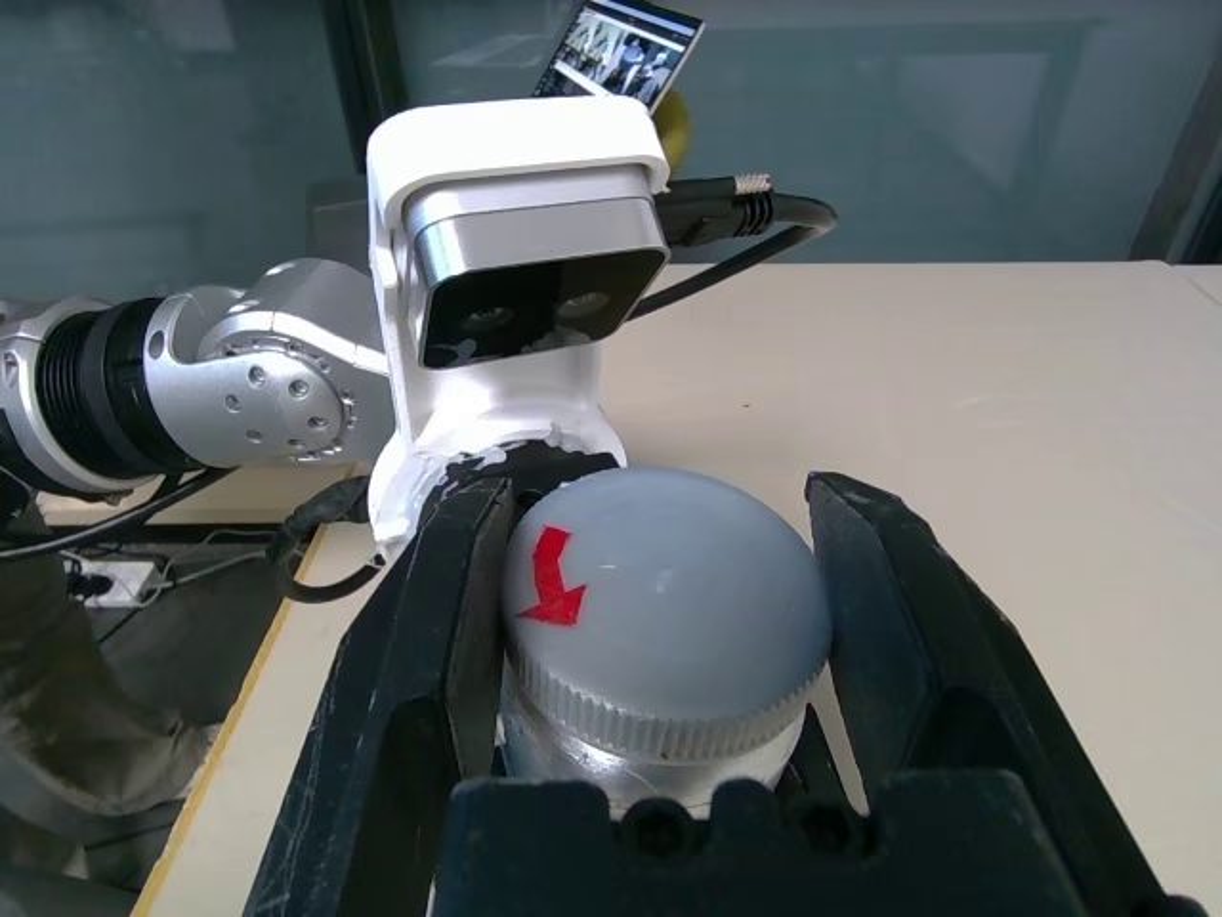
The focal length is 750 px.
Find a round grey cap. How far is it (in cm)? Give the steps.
Pixel: (659, 593)
Edges: (505, 614), (827, 614)
Apparent size = 827 − 505 = 322 px
True size ≈ 4.6 cm
Distance from the camera = focal length × true size ÷ apparent size = 750 × 4.6 ÷ 322 = 10.7 cm
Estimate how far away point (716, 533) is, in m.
0.112
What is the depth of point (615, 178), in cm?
12.6
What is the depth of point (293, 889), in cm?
5.9
